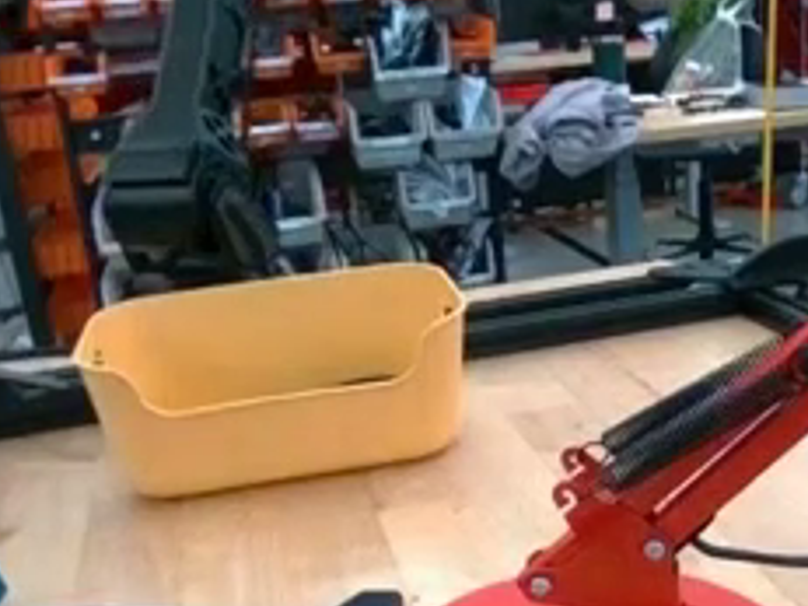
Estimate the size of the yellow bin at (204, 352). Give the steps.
Real span ≈ 18.4 cm
Opposite edges: (95, 407), (458, 350)
Apparent span = √((458 − 95)² + (407 − 350)²) = 367 px
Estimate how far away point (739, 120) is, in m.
2.325
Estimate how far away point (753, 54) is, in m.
3.533
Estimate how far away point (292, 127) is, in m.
2.174
